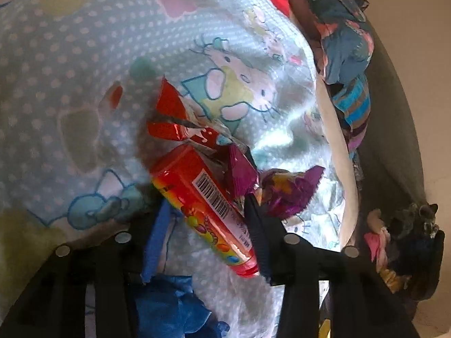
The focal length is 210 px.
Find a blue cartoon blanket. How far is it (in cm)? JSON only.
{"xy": [62, 25], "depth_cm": 5.7}
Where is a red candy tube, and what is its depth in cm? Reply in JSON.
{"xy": [182, 175], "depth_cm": 9.1}
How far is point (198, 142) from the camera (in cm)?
11.4
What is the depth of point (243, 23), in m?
0.22
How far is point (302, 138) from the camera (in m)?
0.25
